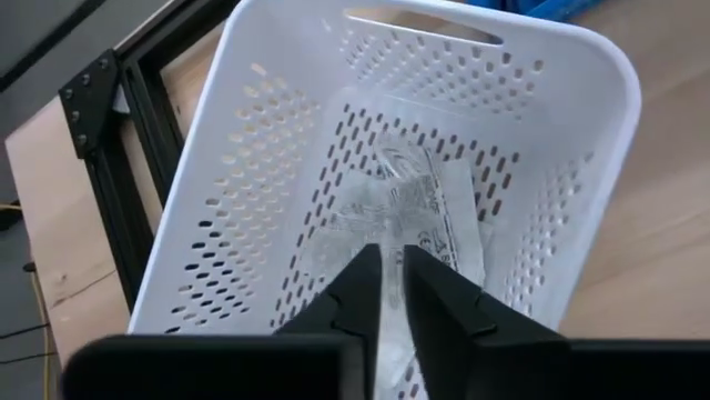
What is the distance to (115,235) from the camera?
0.255 metres

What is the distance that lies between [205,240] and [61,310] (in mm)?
224

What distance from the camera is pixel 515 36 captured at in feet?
0.373

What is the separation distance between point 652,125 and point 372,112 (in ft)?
0.454

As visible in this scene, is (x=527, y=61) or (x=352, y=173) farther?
(x=352, y=173)

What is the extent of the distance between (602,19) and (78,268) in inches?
15.64

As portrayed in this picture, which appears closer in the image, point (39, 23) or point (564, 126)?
point (564, 126)

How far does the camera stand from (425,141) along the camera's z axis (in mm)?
202

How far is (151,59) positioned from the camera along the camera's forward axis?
10.26 inches

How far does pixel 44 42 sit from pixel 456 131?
2.253 metres

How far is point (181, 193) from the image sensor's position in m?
0.151

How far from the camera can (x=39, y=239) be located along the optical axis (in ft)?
1.020

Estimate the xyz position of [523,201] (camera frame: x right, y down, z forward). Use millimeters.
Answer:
(85, -1, 184)

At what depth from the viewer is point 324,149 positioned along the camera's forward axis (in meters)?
0.219

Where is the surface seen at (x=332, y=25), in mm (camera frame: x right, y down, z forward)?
(-11, -75, 151)

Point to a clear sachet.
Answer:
(413, 206)

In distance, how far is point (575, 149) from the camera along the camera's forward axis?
0.140 meters

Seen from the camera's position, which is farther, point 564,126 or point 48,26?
point 48,26
